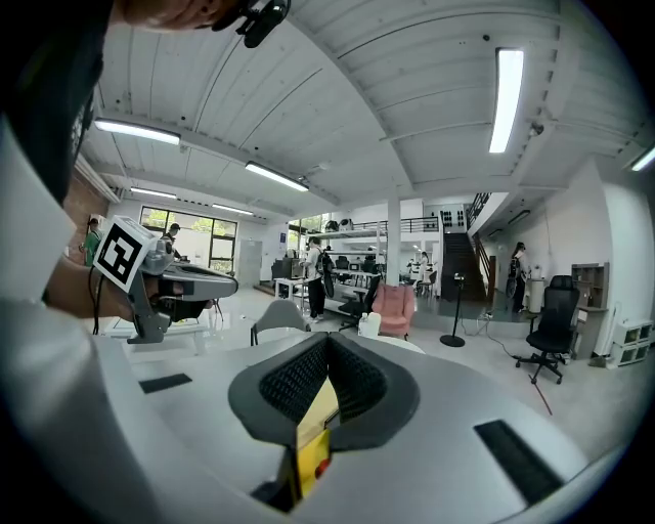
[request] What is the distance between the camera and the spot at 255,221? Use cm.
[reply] 545 cm
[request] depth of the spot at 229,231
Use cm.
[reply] 530 cm
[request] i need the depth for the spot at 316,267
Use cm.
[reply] 297 cm
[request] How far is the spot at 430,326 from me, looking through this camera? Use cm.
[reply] 254 cm
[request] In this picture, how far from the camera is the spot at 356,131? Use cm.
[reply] 169 cm
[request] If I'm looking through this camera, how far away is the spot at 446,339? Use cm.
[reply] 201 cm
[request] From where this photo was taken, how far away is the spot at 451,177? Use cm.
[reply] 226 cm
